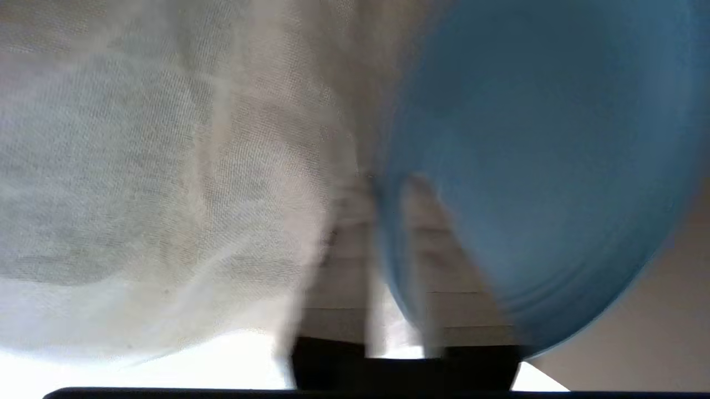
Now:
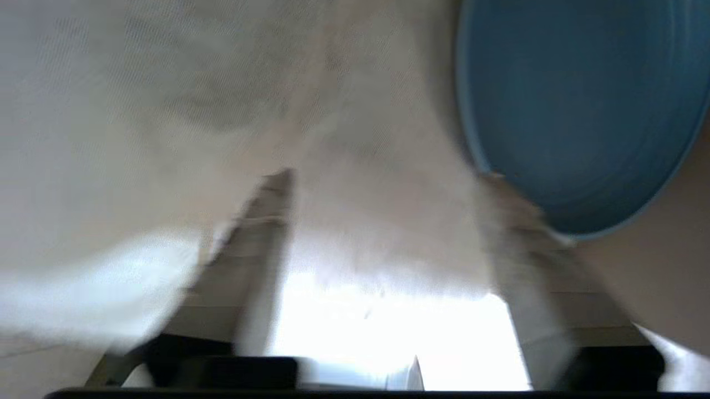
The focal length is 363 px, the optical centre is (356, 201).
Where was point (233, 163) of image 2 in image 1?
[104, 320]
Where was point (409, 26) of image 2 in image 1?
[294, 156]
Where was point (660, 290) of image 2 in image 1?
[628, 383]
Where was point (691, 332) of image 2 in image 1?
out of view
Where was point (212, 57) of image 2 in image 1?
[35, 230]
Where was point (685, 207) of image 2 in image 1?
[649, 289]
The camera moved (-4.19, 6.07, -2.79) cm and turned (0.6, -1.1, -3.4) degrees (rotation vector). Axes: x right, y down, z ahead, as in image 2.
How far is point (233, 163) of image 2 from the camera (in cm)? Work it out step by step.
In image 1: (104, 320)
Lens distortion: small
Without the rotation = (104, 320) rotated by (-0.6, 1.1, 3.4) degrees = (107, 308)
Parallax in y = 308 − 163 = 145 px
Pixels from centre = 308 − 201 = 107 px
Depth = (focal length × move down − pixels from centre × move ahead) / parallax = (363 × 6.07 − 107 × (-2.79)) / 145 = (2203.41 − (-298.53)) / 145 = 2501.94 / 145 = 17.3 cm
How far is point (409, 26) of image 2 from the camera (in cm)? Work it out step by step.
In image 1: (294, 156)
Lens distortion: small
Without the rotation = (294, 156) rotated by (-0.6, 1.1, 3.4) degrees = (304, 157)
Parallax in y = 157 − 26 = 131 px
Pixels from centre = 157 − 201 = -44 px
Depth = (focal length × move down − pixels from centre × move ahead) / parallax = (363 × 6.07 − (-44) × (-2.79)) / 131 = (2203.41 − 122.76) / 131 = 2080.65 / 131 = 15.9 cm
